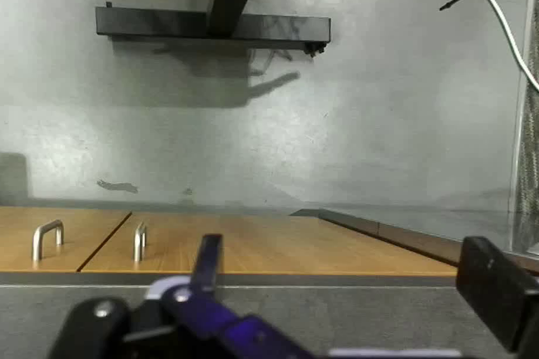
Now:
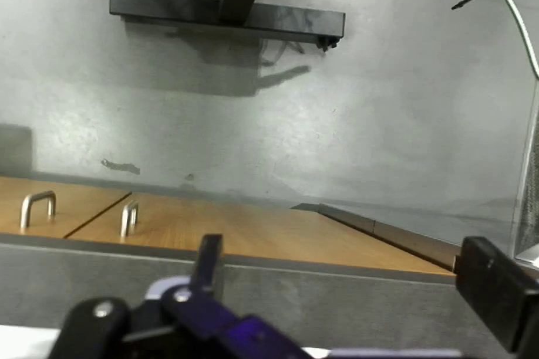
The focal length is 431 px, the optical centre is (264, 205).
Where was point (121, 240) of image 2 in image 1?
[136, 266]
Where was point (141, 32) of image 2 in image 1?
[129, 50]
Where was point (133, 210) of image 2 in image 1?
[143, 234]
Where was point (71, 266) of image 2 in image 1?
hidden
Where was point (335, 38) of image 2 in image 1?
[322, 43]
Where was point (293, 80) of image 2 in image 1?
[284, 87]
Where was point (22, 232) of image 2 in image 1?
[35, 266]
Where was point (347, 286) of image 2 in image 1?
[373, 298]
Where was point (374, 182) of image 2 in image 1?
[370, 183]
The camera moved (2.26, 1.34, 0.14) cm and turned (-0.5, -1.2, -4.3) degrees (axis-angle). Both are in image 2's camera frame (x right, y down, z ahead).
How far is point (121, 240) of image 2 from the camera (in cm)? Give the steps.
Same point in image 1: (136, 266)
Lens distortion: small
Corrected for the turn = (136, 266) rotated by (0.5, 1.2, 4.3) degrees = (142, 252)
Shift in x = 142 - 121 = 21 px
Pixels from centre = 142 - 264 = -122 px
Depth = (focal length * move right - pixels from centre * move ahead) / shift = (431 * 2.26 - (-122) * 0.14) / 21 = (974.06 - (-17.08)) / 21 = 991.14 / 21 = 47.2 cm
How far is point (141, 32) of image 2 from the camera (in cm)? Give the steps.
Same point in image 1: (129, 50)
Lens distortion: small
Corrected for the turn = (129, 50) rotated by (0.5, 1.2, 4.3) degrees = (150, 37)
Shift in x = 150 - 141 = 9 px, too small to triangulate
Estimated depth ~ 110.8 cm
